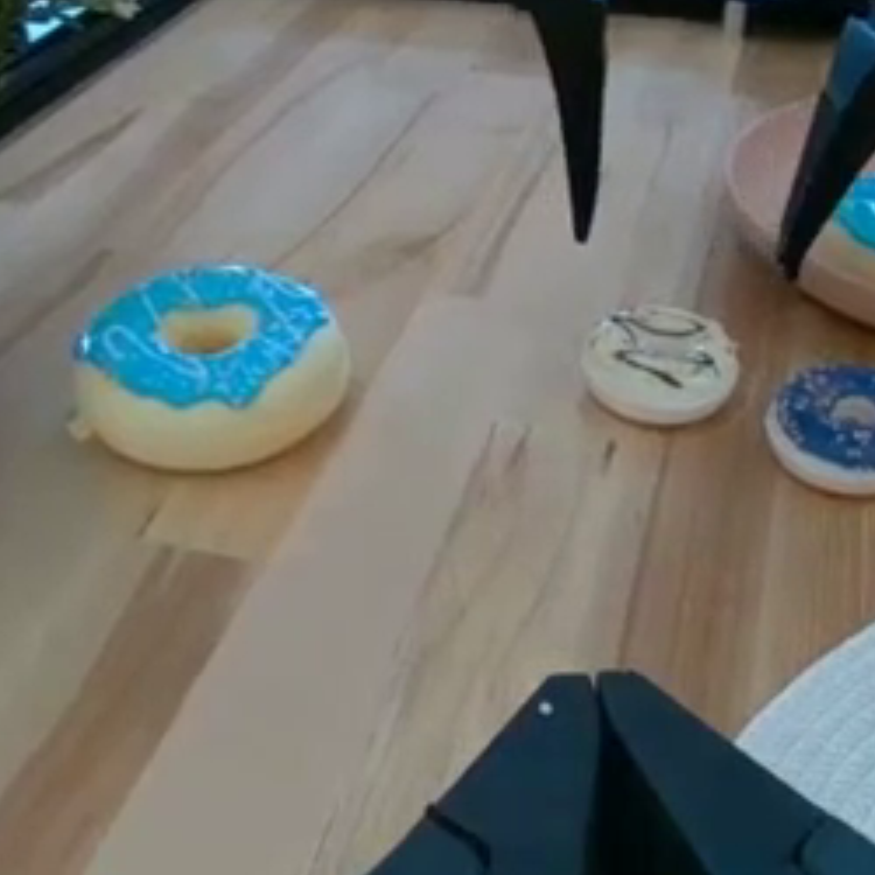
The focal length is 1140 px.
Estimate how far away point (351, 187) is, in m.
0.47
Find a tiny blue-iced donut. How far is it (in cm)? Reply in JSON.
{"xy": [852, 421], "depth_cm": 32.5}
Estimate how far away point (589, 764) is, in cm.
8.4
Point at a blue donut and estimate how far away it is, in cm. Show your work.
Location: (166, 376)
Opposite edges: (82, 337), (309, 337)
Span in the image = 309 - 82 = 227 px
True span: about 6.6 cm
Distance = focal length * true span / span in the image = 1140 * 6.6 / 227 = 33.1 cm
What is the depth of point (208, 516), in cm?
31.7
